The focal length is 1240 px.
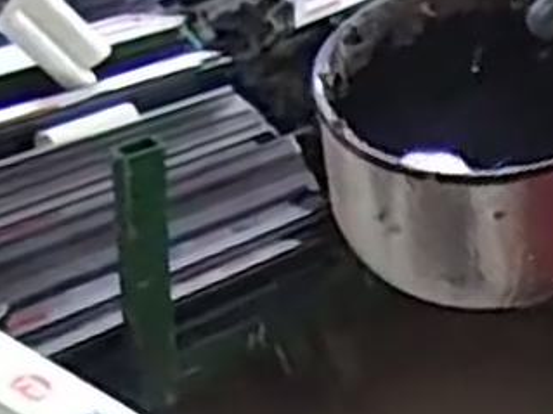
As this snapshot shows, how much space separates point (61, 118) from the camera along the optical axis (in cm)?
159.3

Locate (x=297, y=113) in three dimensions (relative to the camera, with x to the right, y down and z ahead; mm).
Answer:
(32, -144, 1900)

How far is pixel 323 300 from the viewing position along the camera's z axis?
1759 mm

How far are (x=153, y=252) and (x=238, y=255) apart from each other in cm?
12.4

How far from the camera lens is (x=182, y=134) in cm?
162.0

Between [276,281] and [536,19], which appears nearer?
[536,19]

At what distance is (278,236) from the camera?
1.629m

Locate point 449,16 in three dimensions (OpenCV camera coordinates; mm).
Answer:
(60, -66, 426)

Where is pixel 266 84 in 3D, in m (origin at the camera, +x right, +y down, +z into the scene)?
(-0.016, -0.192, 1.937)

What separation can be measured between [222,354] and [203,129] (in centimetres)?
29.6

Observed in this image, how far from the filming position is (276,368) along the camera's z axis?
187.2cm

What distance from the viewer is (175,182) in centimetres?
157.3

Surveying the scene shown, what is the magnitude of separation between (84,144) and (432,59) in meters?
1.142

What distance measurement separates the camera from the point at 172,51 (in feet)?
5.810

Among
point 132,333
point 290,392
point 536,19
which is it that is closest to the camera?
point 536,19

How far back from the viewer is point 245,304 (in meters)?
1.622

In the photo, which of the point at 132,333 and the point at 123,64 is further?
the point at 123,64

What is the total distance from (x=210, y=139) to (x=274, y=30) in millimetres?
314

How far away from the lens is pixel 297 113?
1.900 meters

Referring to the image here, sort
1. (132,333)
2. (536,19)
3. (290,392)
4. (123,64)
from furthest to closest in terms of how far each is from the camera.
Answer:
1. (290,392)
2. (123,64)
3. (132,333)
4. (536,19)

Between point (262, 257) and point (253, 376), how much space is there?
0.292 meters

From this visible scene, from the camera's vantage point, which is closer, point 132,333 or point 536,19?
point 536,19

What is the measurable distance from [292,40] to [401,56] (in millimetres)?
1484
